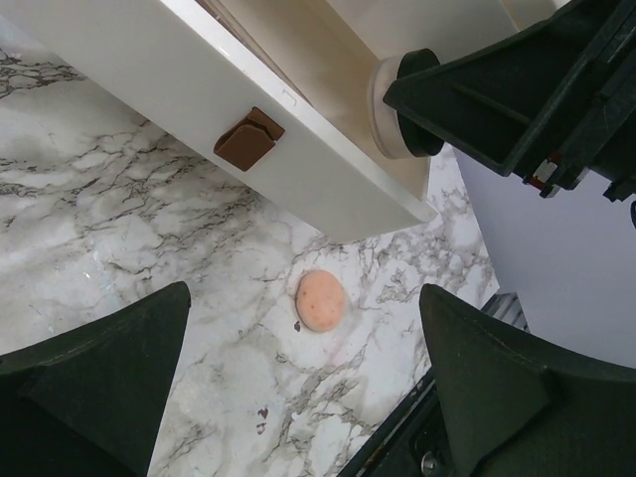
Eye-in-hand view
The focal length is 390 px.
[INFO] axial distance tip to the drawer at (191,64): 0.09 m
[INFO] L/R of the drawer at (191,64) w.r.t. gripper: left
